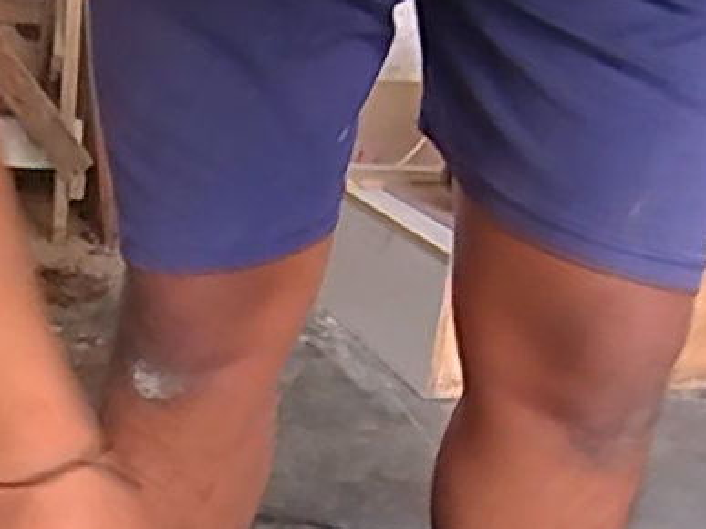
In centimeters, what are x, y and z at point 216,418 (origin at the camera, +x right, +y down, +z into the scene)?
(-7.9, 9.0, 59.7)

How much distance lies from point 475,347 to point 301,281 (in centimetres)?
10.4

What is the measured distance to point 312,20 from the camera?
1.745 feet

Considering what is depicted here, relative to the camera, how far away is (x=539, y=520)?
615 mm

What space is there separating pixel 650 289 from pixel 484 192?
0.321 ft

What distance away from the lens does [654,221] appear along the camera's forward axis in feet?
1.75

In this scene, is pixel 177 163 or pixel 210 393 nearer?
pixel 177 163

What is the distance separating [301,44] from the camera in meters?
0.53

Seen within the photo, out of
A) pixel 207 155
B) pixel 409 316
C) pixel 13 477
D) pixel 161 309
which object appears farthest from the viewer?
pixel 409 316

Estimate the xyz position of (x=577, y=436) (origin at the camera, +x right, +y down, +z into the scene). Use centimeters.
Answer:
(11.9, 9.4, 58.6)

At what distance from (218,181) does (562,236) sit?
17.3cm

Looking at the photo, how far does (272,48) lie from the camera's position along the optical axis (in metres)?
0.52

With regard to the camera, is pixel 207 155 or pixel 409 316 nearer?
pixel 207 155

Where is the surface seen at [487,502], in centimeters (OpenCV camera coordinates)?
(7.8, 14.0, 62.7)

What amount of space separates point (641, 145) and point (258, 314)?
214 millimetres

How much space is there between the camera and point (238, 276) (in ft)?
1.86

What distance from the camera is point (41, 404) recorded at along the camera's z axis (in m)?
0.36

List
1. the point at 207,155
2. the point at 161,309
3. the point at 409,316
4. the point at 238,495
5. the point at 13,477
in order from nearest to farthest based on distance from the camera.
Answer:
the point at 13,477 → the point at 207,155 → the point at 161,309 → the point at 238,495 → the point at 409,316

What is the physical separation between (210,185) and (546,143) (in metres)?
0.17

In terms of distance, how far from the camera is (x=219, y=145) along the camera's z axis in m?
0.52

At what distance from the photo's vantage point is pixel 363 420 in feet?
4.91

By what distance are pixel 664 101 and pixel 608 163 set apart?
0.127 ft

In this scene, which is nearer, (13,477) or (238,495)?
(13,477)
